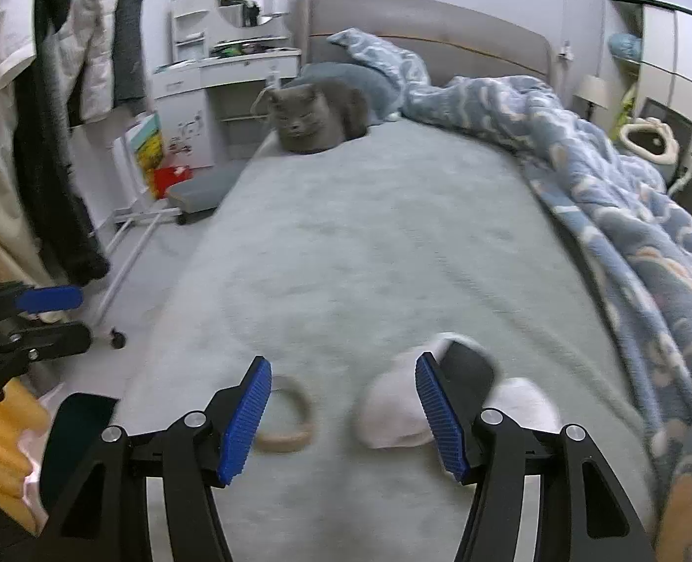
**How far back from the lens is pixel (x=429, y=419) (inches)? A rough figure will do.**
4 inches.

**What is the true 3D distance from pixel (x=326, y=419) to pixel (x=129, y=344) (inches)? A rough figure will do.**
32 inches.

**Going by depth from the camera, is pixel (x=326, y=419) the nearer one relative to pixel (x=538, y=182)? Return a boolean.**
True

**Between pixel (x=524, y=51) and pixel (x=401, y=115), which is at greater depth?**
Pixel (x=524, y=51).

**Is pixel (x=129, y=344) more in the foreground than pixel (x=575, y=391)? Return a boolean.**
False

